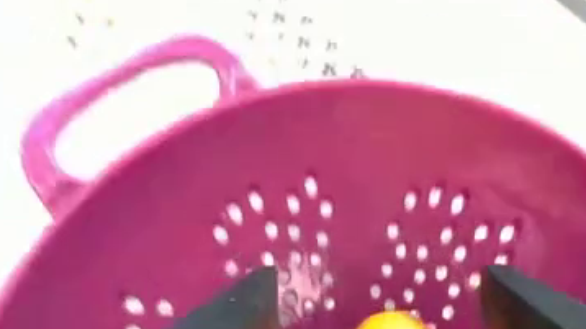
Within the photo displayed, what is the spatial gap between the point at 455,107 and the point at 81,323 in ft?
0.317

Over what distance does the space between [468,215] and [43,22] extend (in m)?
0.362

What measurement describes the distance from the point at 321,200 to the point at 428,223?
0.031 m

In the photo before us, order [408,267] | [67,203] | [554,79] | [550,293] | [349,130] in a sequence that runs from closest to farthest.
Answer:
1. [550,293]
2. [67,203]
3. [349,130]
4. [408,267]
5. [554,79]

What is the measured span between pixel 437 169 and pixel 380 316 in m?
0.045

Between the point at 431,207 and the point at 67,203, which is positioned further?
the point at 431,207

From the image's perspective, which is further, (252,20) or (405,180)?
(252,20)

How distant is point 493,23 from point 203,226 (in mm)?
330

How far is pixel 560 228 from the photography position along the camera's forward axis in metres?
0.126

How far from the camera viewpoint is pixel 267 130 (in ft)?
0.425

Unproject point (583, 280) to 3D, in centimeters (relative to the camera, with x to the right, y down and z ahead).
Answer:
(7.2, 2.9, 12.5)

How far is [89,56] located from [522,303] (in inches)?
14.42

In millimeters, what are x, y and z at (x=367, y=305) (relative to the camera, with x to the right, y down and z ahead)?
(23, 43, 158)

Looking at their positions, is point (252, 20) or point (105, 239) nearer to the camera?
point (105, 239)

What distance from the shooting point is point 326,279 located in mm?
158

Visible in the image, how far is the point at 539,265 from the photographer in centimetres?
13.5

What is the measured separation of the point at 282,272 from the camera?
15.5 centimetres

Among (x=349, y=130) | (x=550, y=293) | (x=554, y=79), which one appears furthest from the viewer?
(x=554, y=79)

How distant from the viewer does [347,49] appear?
0.385 meters

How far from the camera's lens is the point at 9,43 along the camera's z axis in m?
0.395

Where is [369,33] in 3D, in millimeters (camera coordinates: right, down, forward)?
(56, -94, 391)

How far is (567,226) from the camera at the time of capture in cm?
12.5

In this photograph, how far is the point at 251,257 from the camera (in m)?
0.151
